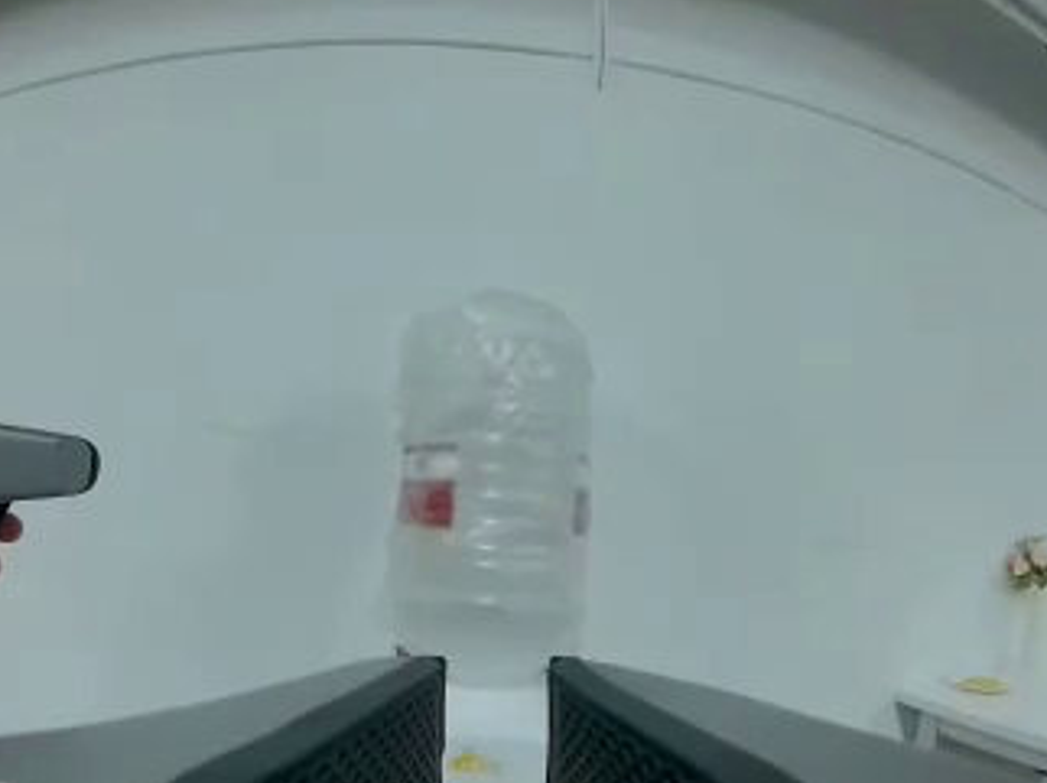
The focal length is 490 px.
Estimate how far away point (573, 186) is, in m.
0.92
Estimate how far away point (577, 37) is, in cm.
100.9
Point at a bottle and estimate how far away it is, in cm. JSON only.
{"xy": [492, 514], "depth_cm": 54.3}
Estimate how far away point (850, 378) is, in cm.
86.3
